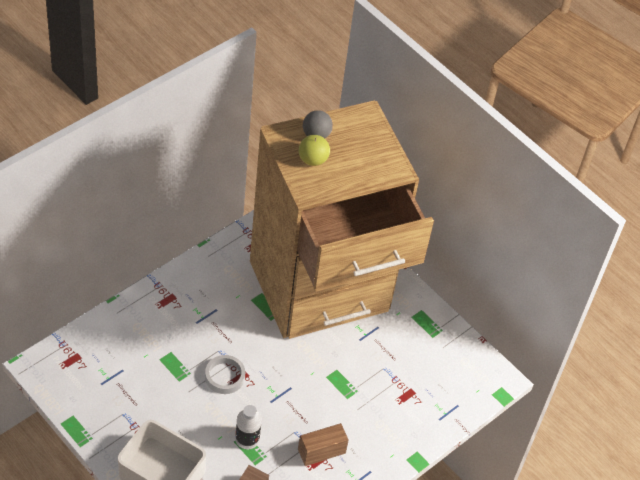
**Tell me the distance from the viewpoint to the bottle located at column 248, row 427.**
~3.19 m

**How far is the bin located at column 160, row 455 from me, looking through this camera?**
~3.23 m

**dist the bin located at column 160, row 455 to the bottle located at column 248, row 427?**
~0.22 m

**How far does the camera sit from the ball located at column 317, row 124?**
~3.13 m

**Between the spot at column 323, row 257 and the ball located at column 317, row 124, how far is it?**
~0.31 m

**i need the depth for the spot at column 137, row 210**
~3.82 m

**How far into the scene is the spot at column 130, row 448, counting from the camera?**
~3.17 m

